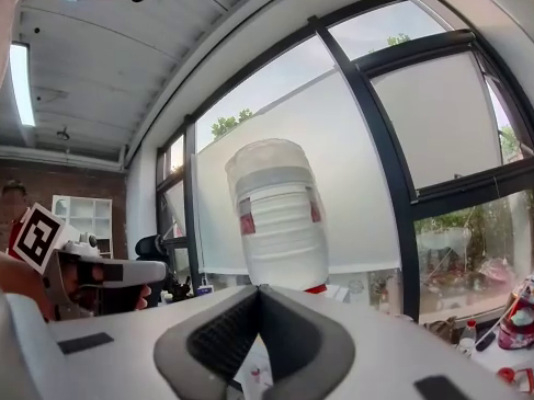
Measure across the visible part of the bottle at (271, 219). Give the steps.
Real size ≈ 23.1 cm
Edge pixels: (240, 227), (323, 208)
Size in pixels = √((323 − 240)² + (227 − 208)²) = 85 px
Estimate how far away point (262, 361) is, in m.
0.347
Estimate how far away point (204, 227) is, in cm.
158.8
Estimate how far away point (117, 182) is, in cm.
260.4
